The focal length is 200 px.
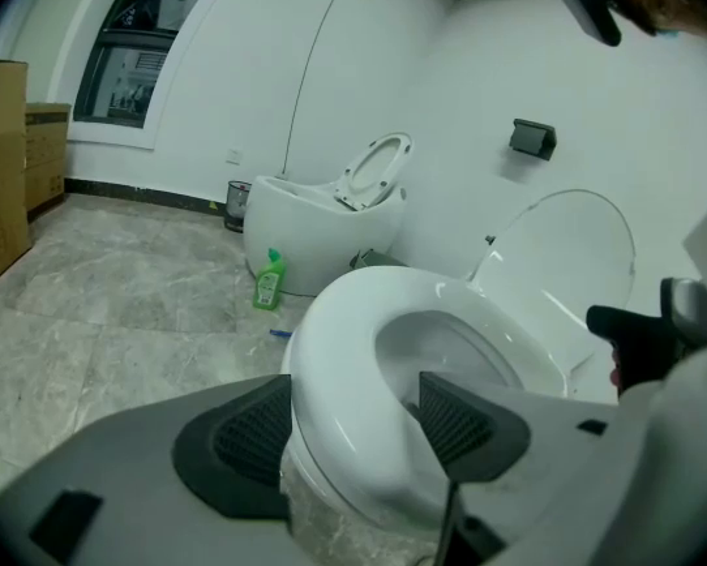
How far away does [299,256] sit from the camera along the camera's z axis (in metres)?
0.69

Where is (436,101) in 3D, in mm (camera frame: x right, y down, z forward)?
(517, -1144, 896)

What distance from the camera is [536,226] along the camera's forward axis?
0.37 m

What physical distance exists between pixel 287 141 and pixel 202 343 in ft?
4.04

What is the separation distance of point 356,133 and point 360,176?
64.5 cm

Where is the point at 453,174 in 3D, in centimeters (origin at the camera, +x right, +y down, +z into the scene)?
(50.2, -54.8, 84.2)

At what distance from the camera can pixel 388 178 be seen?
691 mm

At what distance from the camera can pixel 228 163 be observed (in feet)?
3.23

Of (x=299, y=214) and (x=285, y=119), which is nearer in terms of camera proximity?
(x=299, y=214)

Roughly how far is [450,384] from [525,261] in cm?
49.7

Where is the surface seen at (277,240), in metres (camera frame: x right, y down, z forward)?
(-0.262, -0.144, 0.641)

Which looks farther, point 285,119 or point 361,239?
point 285,119

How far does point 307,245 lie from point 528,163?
3.130ft

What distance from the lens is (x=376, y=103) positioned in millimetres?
1096

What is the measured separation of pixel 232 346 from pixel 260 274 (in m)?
0.24

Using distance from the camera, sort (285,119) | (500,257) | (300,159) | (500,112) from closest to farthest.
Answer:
(500,257) < (500,112) < (285,119) < (300,159)

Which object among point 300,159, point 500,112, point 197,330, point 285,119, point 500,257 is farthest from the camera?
point 300,159

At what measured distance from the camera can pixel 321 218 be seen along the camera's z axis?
626mm

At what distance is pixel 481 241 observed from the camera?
0.73 meters

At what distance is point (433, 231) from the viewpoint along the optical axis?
927mm

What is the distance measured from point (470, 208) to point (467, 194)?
0.07m

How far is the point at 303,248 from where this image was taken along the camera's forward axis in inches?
26.31

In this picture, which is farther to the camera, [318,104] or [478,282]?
[318,104]
